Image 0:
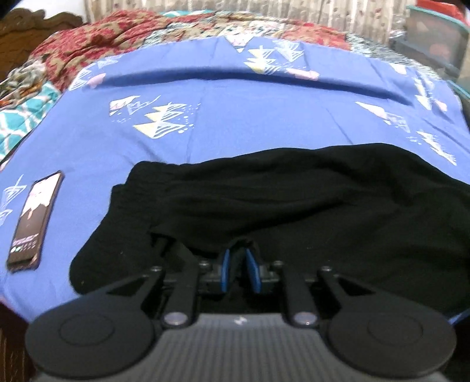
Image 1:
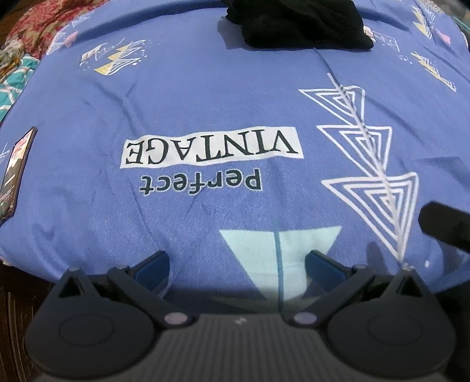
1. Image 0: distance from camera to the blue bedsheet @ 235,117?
13.8 inches.
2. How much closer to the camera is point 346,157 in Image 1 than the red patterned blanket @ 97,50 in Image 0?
14.5 inches.
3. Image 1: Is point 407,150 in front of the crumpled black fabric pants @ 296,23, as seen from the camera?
Yep.
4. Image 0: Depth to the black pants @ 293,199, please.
8.0 inches.
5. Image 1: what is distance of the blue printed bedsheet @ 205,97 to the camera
8.2 inches.
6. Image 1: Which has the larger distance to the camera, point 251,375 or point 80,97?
Point 80,97.
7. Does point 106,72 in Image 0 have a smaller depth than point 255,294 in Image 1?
Nope.
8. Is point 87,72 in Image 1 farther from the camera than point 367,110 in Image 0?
Nope.
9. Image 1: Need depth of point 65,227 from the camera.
5.9 inches.
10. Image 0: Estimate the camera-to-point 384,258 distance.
6.5 inches.
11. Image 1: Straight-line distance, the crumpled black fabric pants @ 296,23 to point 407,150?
8.7 inches.
